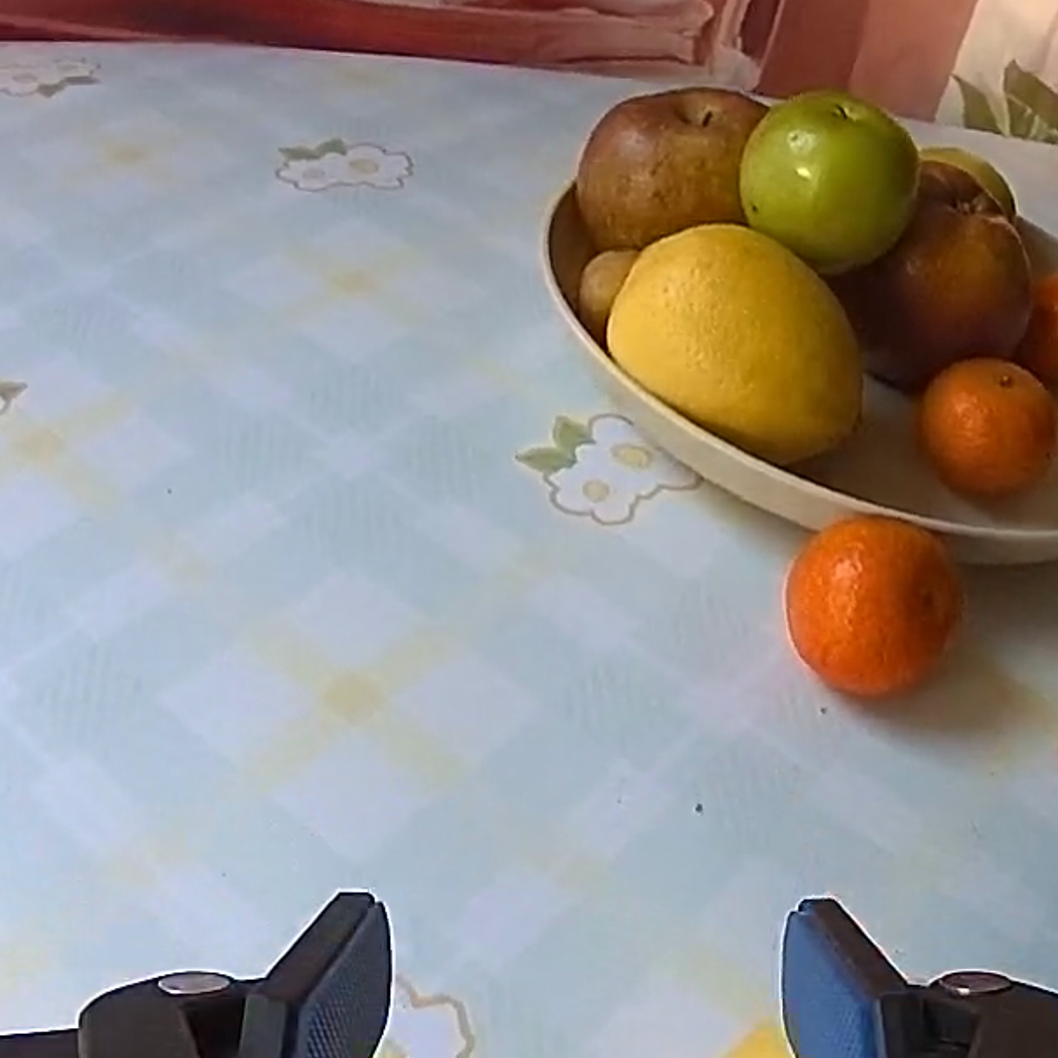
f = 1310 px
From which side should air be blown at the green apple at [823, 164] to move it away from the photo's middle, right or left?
left
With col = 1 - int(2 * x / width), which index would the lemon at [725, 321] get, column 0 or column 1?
column 0
